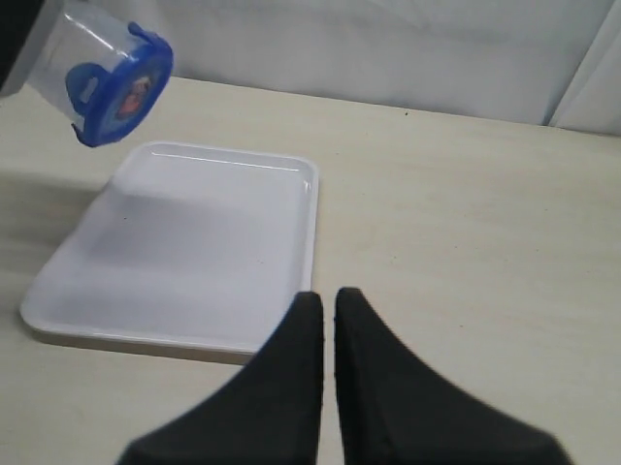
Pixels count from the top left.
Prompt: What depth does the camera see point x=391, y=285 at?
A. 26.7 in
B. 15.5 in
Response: B.

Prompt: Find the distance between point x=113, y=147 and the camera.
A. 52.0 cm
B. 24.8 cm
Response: A.

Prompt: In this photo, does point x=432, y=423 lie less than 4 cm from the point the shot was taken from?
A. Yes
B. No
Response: B.

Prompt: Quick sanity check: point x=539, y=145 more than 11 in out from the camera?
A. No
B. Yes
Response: B.

